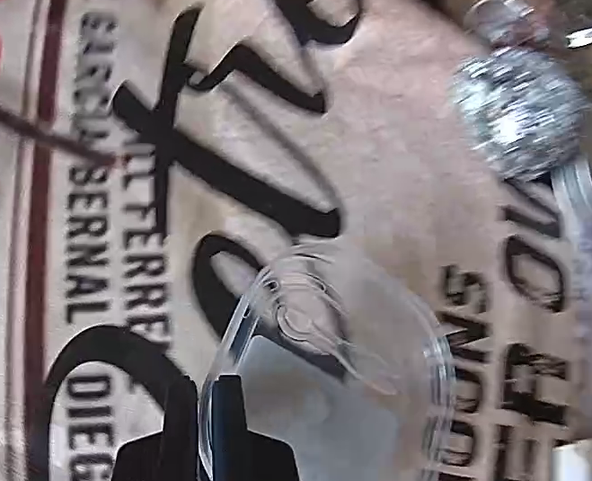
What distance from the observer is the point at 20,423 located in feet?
0.424

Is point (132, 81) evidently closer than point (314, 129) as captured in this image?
Yes

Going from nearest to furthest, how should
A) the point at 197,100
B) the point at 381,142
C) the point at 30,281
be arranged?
1. the point at 30,281
2. the point at 197,100
3. the point at 381,142

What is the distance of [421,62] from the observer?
0.726ft

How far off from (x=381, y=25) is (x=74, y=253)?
143 mm

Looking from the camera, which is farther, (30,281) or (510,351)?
(510,351)

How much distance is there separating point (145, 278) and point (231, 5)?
106mm

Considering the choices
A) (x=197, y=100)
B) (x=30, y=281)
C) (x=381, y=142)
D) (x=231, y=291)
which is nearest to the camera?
(x=30, y=281)

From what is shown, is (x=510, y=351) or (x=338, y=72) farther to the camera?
(x=338, y=72)

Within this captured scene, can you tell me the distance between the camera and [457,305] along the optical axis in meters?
0.194

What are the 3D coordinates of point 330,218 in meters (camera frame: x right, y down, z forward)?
(0.012, -0.007, 0.189)

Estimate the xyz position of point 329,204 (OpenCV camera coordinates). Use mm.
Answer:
(12, -12, 191)

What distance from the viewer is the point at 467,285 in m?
0.199

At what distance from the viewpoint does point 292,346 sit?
0.166m

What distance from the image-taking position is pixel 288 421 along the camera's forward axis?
15.5 cm

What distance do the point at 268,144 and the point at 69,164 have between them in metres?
0.068

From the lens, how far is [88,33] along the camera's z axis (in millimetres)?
173

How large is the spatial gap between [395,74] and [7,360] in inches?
7.16

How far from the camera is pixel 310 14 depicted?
0.199 m

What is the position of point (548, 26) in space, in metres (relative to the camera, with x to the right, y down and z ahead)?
(0.124, -0.101, 0.233)

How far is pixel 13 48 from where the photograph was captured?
160 mm

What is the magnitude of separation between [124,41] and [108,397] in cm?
12.0
